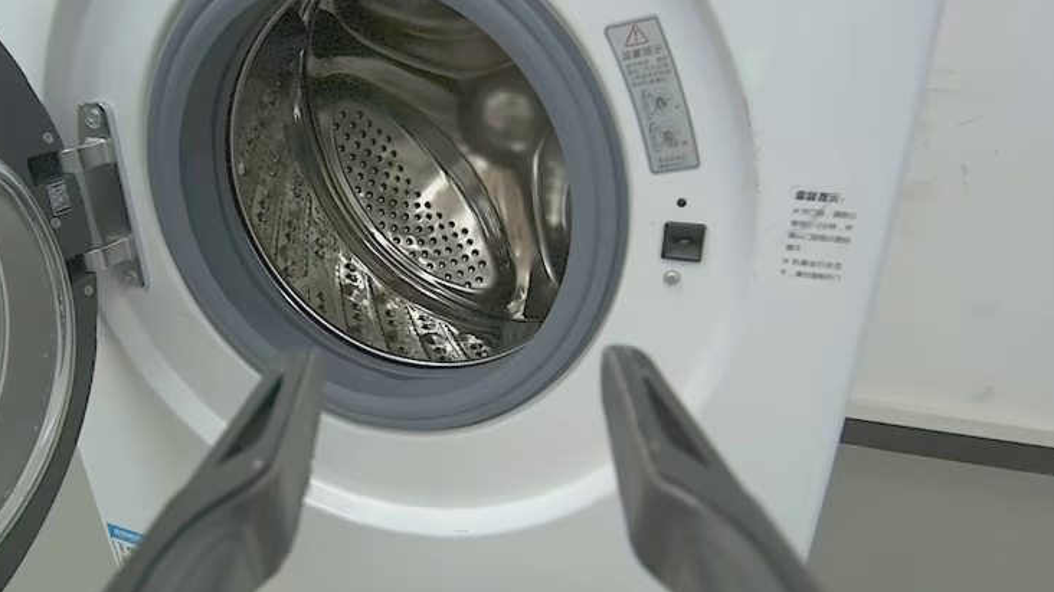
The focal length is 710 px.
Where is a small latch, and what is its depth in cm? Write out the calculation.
Pixel: (72, 173)
Opposite edges: (45, 208), (123, 192)
Apparent size = sqrt((123 - 45)^2 + (208 - 192)^2) = 80 px
True size ≈ 5.4 cm
Distance = focal length * true size / apparent size = 710 * 5.4 / 80 = 47.9 cm
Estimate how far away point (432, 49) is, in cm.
77.4
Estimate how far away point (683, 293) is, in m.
0.411
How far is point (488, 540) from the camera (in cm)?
52.6
